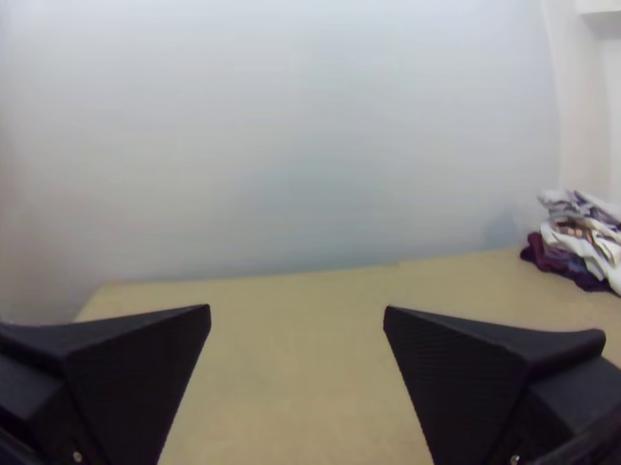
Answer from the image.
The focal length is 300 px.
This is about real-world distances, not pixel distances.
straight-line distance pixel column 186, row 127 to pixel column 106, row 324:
510 millimeters
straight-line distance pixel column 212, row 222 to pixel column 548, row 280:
734 millimeters
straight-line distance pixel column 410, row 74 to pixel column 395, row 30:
110 millimeters
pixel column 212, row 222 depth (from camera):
545 millimeters
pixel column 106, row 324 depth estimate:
60 millimeters
